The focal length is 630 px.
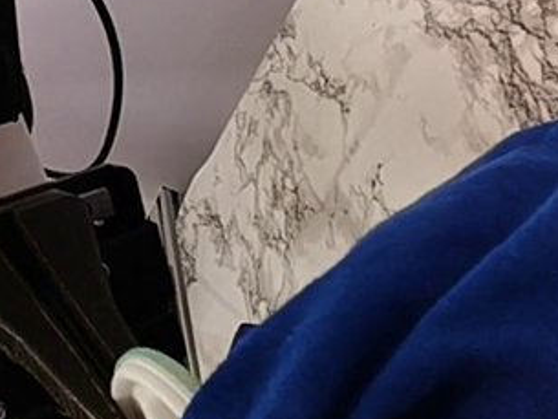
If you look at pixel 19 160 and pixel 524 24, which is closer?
pixel 19 160

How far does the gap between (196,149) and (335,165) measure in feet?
1.025

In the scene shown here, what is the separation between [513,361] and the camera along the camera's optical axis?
0.086 metres

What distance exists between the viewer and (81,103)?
616mm

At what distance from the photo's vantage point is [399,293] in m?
0.090

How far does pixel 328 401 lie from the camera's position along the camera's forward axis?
0.274 feet

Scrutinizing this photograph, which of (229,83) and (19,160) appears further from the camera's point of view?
(229,83)

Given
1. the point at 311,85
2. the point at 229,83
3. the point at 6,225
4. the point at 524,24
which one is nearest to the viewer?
the point at 6,225

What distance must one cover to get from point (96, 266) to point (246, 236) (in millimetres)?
334

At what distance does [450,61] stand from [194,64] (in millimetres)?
359

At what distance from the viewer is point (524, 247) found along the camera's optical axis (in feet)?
0.282

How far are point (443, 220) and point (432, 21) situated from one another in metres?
0.282

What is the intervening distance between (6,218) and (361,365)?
112 millimetres

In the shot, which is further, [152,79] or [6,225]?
[152,79]

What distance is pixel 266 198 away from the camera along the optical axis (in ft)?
1.537

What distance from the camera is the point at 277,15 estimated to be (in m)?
0.615

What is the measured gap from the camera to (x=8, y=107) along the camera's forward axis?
0.154 m

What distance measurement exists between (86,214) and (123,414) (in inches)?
2.63

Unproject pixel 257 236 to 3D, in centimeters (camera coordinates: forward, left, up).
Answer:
(46.4, 1.6, -2.0)

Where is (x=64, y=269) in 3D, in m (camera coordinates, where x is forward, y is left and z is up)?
(0.144, 0.050, -0.015)

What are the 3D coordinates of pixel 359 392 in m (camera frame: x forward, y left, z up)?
(0.086, -0.011, -0.026)

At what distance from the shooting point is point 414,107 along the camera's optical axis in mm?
339

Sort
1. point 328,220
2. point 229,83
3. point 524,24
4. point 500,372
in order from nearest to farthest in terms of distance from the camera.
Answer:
point 500,372 < point 524,24 < point 328,220 < point 229,83
